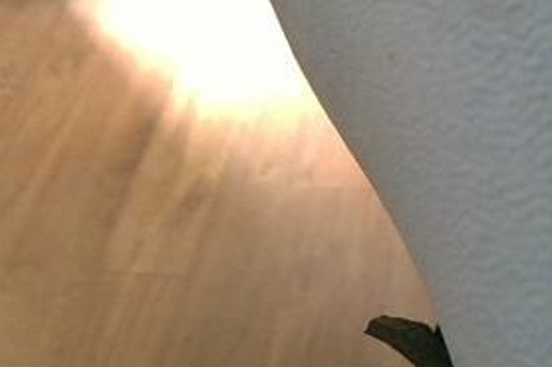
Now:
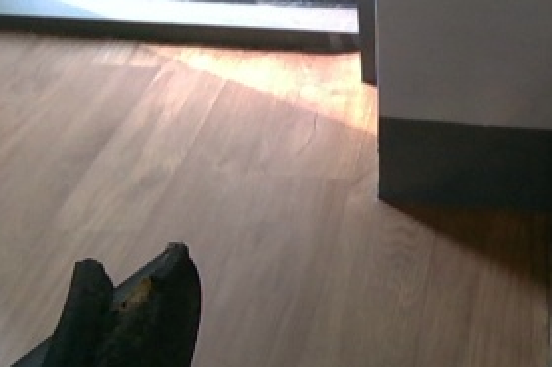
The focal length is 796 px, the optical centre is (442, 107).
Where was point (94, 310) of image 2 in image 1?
on the gripper
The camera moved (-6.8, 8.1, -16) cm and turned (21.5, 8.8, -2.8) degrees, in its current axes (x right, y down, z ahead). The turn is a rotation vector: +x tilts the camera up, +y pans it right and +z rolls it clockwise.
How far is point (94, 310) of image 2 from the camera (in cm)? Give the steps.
Same point in image 1: it moves with the camera, so can't triangulate
Estimated depth ≈ 7.7 cm
